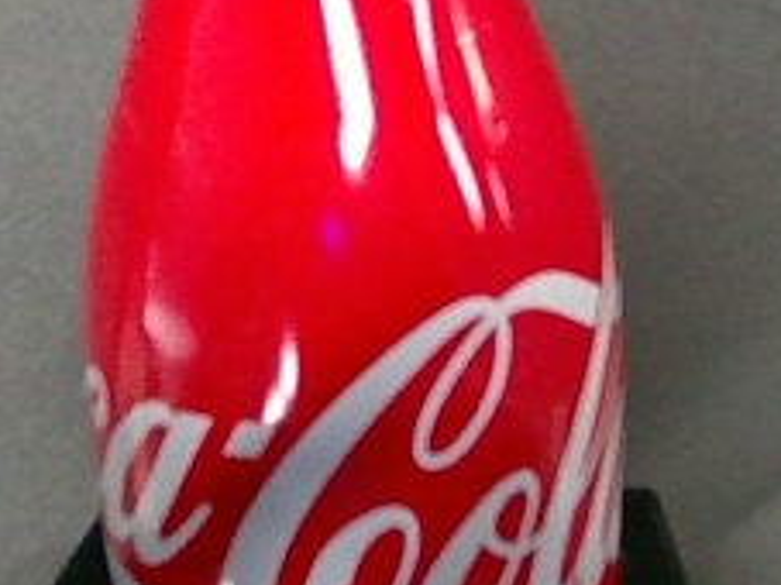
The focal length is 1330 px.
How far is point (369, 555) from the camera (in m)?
0.100
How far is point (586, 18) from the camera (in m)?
0.152
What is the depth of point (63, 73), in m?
0.151
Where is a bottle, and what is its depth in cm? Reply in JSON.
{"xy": [356, 294], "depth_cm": 9.6}
